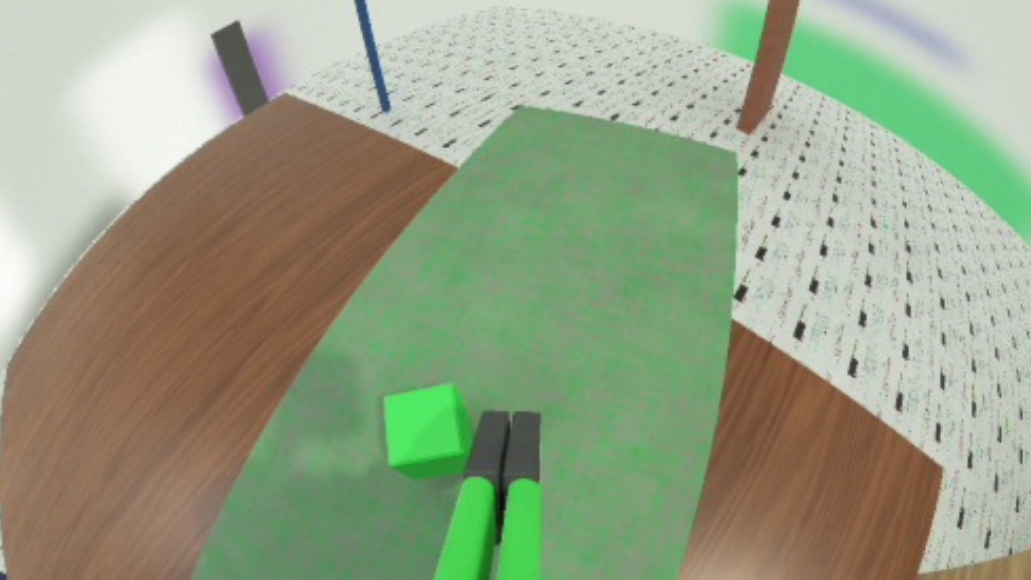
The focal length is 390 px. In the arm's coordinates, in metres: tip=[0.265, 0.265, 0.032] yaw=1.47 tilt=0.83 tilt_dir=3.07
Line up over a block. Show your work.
Block: pixel (426, 431)
Going straight down, the gripper lands at: (524, 479)
Gap right in the picture ≈ -0.041 m
Gap up in the picture ≈ 0.013 m
Picture right, in the arm's axes = (cos(yaw), sin(yaw)) = (cos(1.47), sin(1.47)) = (0.101, 0.995)
Picture up, in the arm's axes = (-sin(yaw), cos(yaw)) = (-0.995, 0.101)
Move = gap right * picture right + gap up * picture up = -0.041 * (0.101, 0.995) + 0.013 * (-0.995, 0.101) = (-0.017, -0.039) m
New position = tip + move = (0.265, 0.265) + (-0.017, -0.039) = (0.248, 0.226) m
Length of the move = sqrt((-0.017)^2 + (-0.039)^2) = 0.043 m
Lined up before the move (within 0.02 m)? 0.043 >= 0.02, so no
